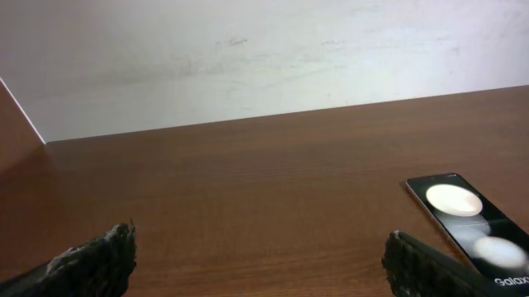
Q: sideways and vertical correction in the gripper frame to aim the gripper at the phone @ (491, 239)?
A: The alignment correction needed for the phone @ (491, 239) in the end effector's frame is 23.5cm to the right and 13.3cm down.
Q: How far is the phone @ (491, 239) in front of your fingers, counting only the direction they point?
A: Approx. 13.5cm.
